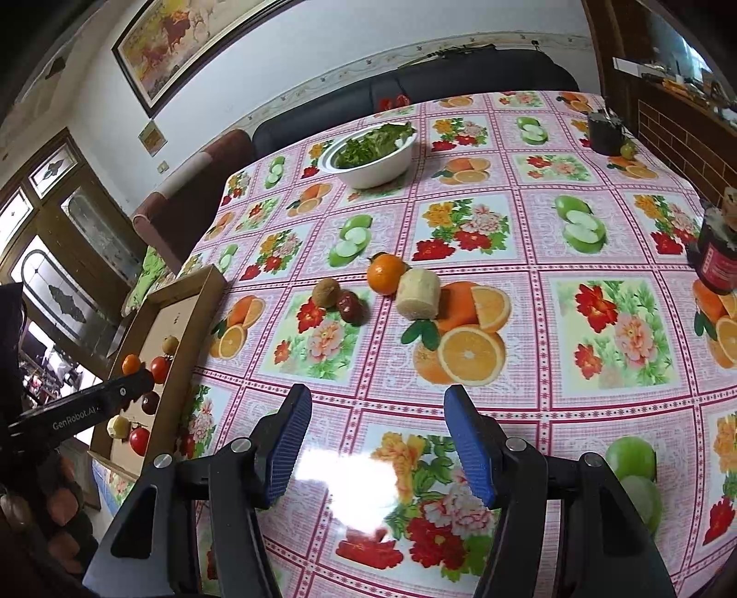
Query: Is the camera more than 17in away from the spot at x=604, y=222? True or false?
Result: False
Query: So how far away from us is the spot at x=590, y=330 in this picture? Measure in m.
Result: Roughly 0.155m
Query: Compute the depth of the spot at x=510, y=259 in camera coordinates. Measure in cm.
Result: Roughly 21.8cm
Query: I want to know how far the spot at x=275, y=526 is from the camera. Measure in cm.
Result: Roughly 14.8cm
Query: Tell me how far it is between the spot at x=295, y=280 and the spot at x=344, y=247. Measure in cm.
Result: Roughly 6.6cm
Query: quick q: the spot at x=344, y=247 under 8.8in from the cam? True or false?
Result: False
